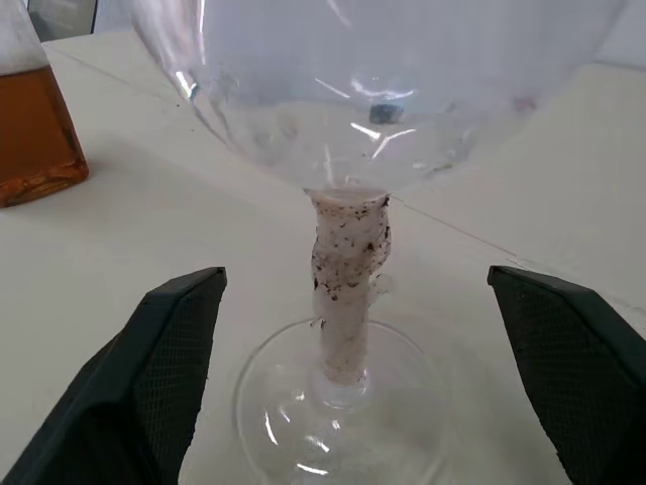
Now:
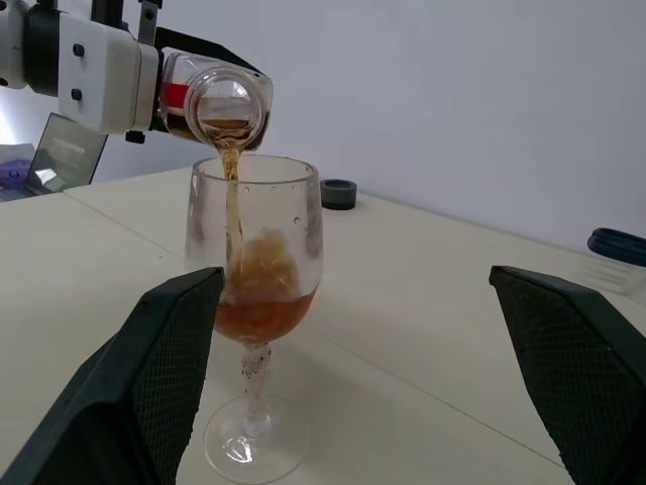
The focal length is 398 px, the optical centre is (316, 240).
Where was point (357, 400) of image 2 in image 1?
hidden
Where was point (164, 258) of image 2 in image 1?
[169, 115]
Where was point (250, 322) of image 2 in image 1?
moved
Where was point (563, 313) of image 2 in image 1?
on the gripper
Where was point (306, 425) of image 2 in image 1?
[434, 379]
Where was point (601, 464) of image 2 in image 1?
on the gripper
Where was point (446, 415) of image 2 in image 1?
out of view
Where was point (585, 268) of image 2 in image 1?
out of view
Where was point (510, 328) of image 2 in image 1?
on the gripper
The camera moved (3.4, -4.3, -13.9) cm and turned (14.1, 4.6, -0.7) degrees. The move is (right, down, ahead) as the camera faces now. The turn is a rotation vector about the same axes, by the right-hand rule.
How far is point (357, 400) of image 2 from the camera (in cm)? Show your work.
In image 1: hidden, so can't triangulate
Depth by eye ≈ 27.8 cm
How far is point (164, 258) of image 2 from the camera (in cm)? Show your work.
In image 1: (169, 115)
Lens distortion: small
With the camera's turn undone = (169, 115) rotated by (-14.1, -4.6, 0.7) degrees = (140, 213)
Shift in y = 213 − 258 = -45 px
Pixels from centre = 213 − 240 = -27 px
Depth = (focal length × move down − pixels from centre × move ahead) ÷ shift = (398 × (-4.3) − (-27) × (-13.9)) ÷ (-45) = (-1711.4 − 375.3) ÷ (-45) = -2086.7 ÷ (-45) = 46.4 cm
